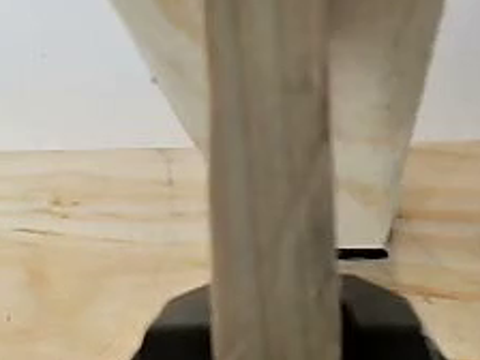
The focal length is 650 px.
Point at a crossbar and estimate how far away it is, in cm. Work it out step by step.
Location: (271, 161)
Edge pixels: (208, 295), (338, 287)
Size in pixels = √((338 - 208)² + (295 - 287)²) = 130 px
True size ≈ 1.2 cm
Depth = focal length × true size / size in pixels = 650 × 1.2 / 130 = 6.0 cm
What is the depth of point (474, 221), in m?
0.149
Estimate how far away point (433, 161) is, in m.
0.151
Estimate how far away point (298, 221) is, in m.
0.060
